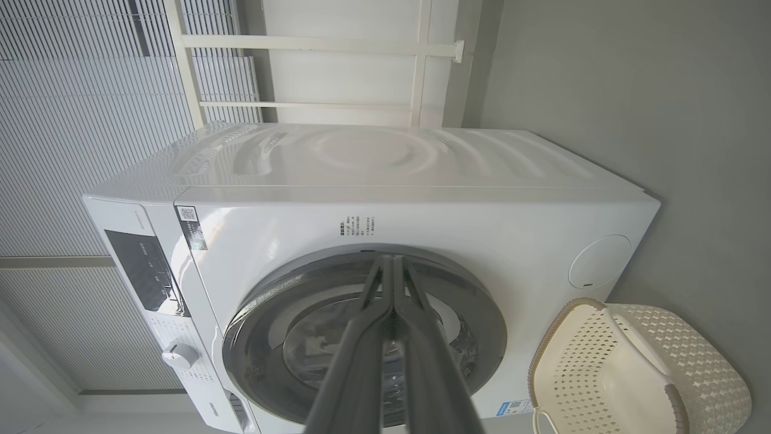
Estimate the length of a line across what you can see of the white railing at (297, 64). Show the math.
Physical size ≈ 90.1 cm
Endpoints: (177, 64), (424, 64)
Size in the image = 424 - 177 = 247 px
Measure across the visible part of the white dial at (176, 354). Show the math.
Physical size ≈ 5.3 cm
Endpoints: (166, 349), (194, 363)
Size in the image = √((194 - 166)² + (363 - 349)²) = 31 px
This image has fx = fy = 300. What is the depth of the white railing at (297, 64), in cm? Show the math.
Depth = focal length × physical size / size in the image = 300 × 90.1 / 247 = 109.4 cm
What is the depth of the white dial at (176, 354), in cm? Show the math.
Depth = focal length × physical size / size in the image = 300 × 5.3 / 31 = 51.3 cm
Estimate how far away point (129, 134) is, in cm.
127.9
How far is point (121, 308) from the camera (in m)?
1.743
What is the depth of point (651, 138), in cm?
47.7
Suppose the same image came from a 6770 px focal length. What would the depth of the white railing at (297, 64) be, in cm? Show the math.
Depth = focal length × physical size / size in the image = 6770 × 90.1 / 247 = 2469.5 cm
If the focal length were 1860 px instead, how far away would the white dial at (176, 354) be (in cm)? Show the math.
Depth = focal length × physical size / size in the image = 1860 × 5.3 / 31 = 318.0 cm
